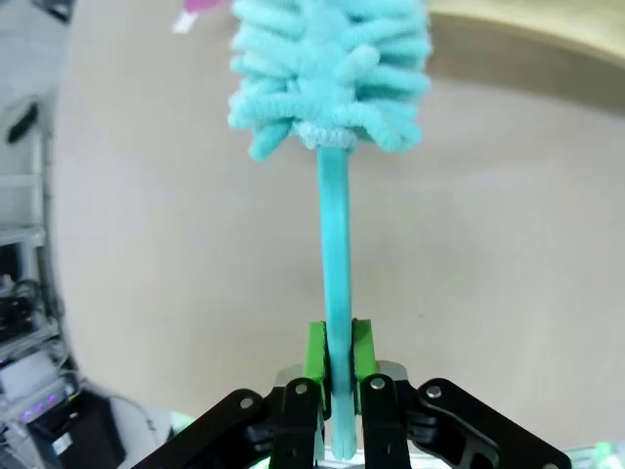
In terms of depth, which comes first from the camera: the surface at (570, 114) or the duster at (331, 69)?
the duster at (331, 69)

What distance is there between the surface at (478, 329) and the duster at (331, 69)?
roughly 29.9 centimeters

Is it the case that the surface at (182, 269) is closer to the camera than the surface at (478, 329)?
no

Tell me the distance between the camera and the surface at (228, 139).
roughly 33.8 centimeters

